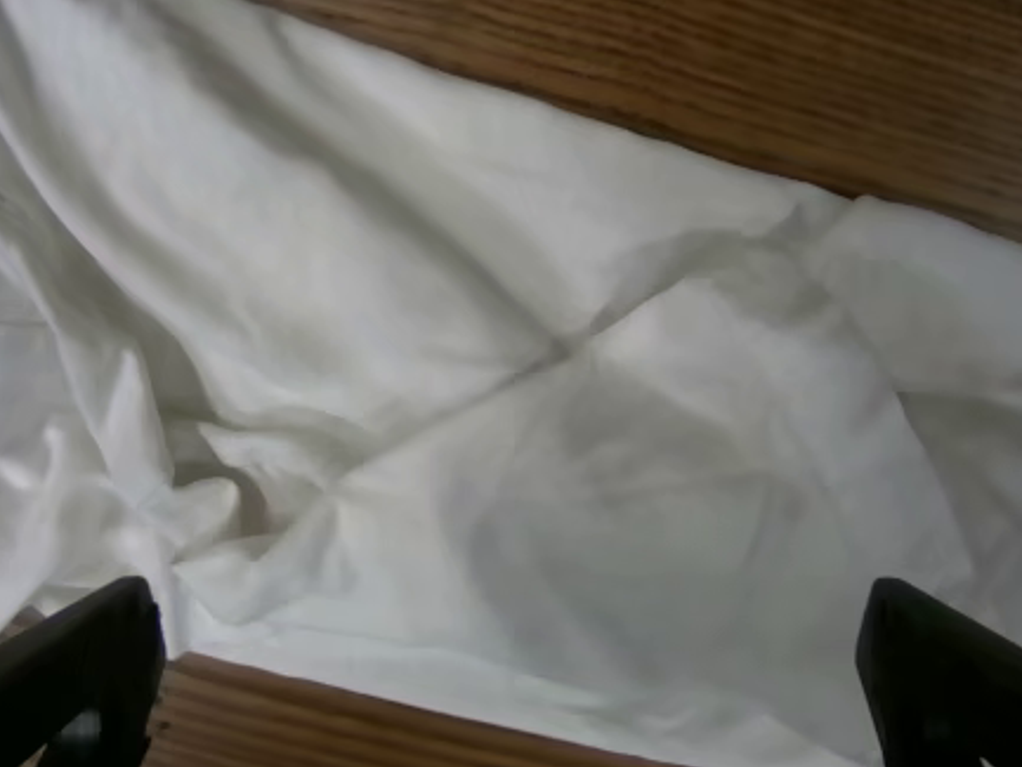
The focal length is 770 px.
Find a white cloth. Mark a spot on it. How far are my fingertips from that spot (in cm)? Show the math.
Where the fingertips would meet: pixel (508, 617), depth ~ 9.5 cm
White cloth: pixel (506, 400), depth ~ 18.8 cm
Forward = object depth - fingertip depth = 18.8 - 9.5 = 9.3 cm
Right of the fingertips ~ -0.1 cm
Down from the fingertips ~ -2.1 cm
Straight-line distance = sqrt(forward**2 + right**2 + down**2) = sqrt(9.3**2 + (-0.1)**2 + (-2.1)**2) = 9.5 cm
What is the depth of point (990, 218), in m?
0.18
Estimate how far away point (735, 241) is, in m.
0.18
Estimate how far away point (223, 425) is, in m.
0.19
